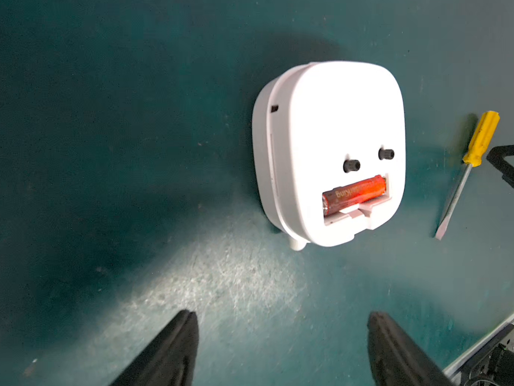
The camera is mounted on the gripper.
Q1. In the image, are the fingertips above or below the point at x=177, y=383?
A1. Above

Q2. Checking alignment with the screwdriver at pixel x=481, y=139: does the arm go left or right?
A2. right

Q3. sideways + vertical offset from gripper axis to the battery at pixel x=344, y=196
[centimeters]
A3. 3.2 right / 2.3 up

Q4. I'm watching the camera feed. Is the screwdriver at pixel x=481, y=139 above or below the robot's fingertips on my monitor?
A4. Above

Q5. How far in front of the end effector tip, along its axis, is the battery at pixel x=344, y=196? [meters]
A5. 0.054

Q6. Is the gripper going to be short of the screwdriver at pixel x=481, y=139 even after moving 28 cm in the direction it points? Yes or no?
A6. No

